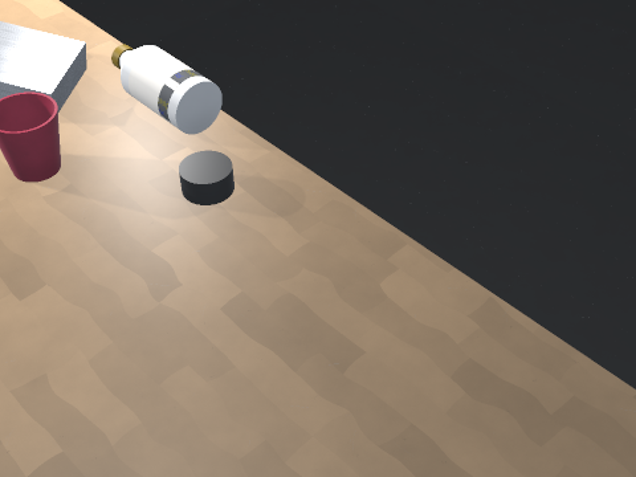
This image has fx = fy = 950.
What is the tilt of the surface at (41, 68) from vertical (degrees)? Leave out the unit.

80

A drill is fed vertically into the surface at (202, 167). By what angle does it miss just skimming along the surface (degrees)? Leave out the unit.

90

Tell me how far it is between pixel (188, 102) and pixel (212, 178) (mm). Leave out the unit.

120

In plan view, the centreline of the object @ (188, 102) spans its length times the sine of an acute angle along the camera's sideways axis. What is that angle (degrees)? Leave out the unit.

42

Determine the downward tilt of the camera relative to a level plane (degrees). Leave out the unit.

43

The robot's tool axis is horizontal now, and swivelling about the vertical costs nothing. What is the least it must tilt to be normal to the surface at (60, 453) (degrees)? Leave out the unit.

90

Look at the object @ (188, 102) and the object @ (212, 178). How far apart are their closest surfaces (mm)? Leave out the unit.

62

